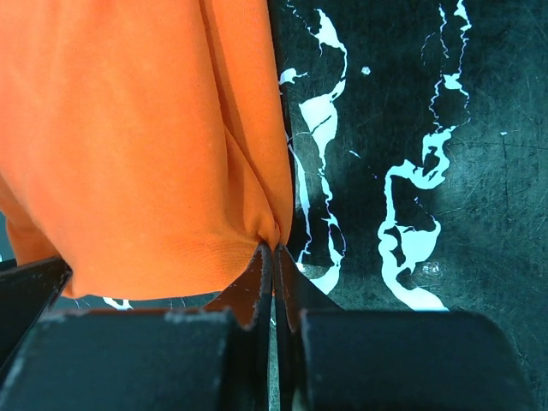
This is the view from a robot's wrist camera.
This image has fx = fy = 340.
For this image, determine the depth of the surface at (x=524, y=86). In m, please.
About 0.104 meters.
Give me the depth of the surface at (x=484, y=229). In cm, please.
It's roughly 12.2 centimeters from the lens.
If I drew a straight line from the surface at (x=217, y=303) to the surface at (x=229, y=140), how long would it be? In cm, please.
My estimate is 7.1 centimeters.
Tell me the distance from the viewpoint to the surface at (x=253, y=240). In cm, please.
It's about 14.3 centimeters away.
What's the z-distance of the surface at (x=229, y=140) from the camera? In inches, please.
Somewhere near 5.3 inches.
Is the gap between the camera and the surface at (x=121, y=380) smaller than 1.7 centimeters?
no
